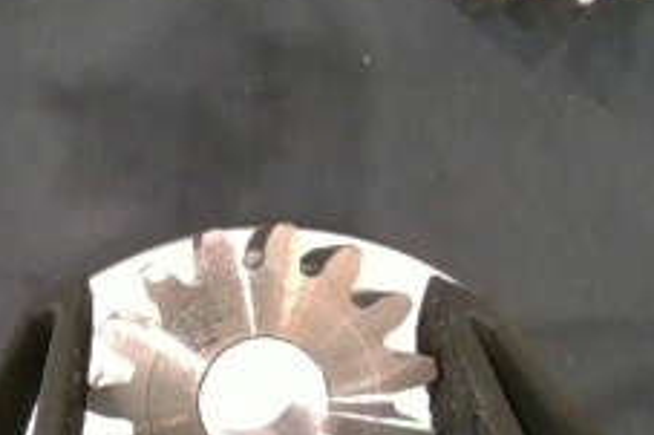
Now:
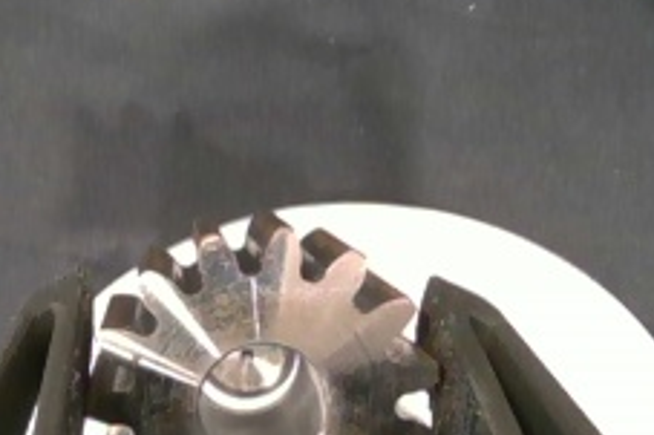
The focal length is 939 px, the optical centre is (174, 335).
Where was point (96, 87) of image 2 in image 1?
[46, 130]
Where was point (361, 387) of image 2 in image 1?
moved
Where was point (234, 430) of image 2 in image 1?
moved
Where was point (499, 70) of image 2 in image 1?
[392, 113]
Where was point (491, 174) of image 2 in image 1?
[387, 201]
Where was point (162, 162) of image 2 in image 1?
[104, 194]
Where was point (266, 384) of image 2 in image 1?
moved
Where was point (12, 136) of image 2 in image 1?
out of view
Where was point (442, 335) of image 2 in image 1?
on the gripper
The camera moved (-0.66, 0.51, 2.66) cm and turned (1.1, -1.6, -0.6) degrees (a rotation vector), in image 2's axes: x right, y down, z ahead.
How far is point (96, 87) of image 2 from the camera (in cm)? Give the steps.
In image 1: (46, 130)
Lens distortion: small
Without the rotation = (46, 130) rotated by (-1.1, 1.6, 0.6) degrees = (75, 148)
Shift in y = 148 − 87 = 61 px
Pixels from centre = 148 − 335 = -187 px
Depth = (focal length × move down − pixels from centre × move ahead) ÷ shift = (939 × 0.51 − (-187) × 2.66) ÷ 61 = (478.89 − (-497.42)) ÷ 61 = 976.31 ÷ 61 = 16.0 cm
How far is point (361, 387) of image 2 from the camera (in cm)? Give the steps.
In image 1: it moved, so can't triangulate
Estimated depth ≈ 11.4 cm
